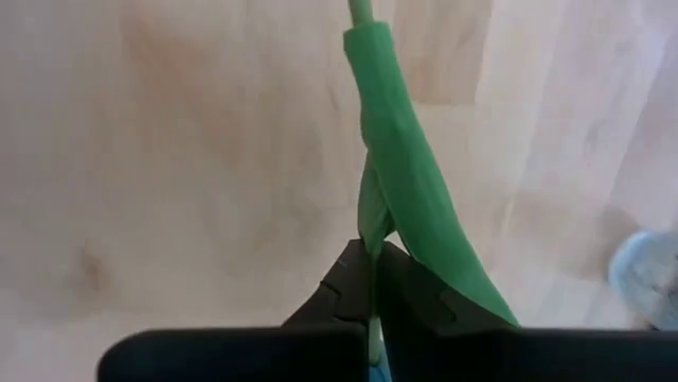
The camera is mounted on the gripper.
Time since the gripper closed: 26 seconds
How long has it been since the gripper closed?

26 seconds

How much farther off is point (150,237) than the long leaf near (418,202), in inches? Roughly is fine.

2

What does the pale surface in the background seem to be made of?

Light-coloured wood

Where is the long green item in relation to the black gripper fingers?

The lower part of the green item is between the black gripper fingers.

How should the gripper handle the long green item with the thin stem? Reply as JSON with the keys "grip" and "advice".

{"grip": "gentle", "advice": "Hold it by the stem and avoid crushing or bending the wider green part."}

